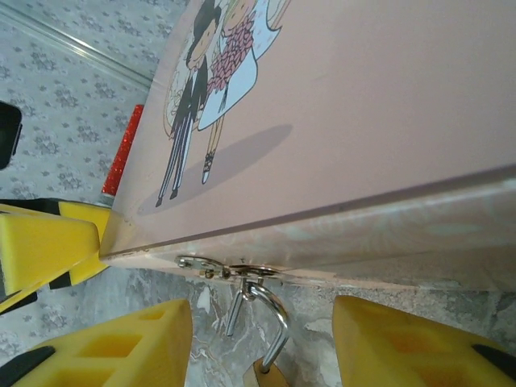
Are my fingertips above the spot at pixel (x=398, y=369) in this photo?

Yes.

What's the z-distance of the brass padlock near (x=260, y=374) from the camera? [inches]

From the viewpoint of this photo, the brass padlock near (x=260, y=374) is 5.7 in away.

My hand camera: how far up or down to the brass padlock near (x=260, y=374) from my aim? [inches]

Relative to where the jaws point in the wrist view, the brass padlock near (x=260, y=374) is 2.5 in down.

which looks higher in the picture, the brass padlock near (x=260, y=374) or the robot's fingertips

The robot's fingertips are higher in the picture.

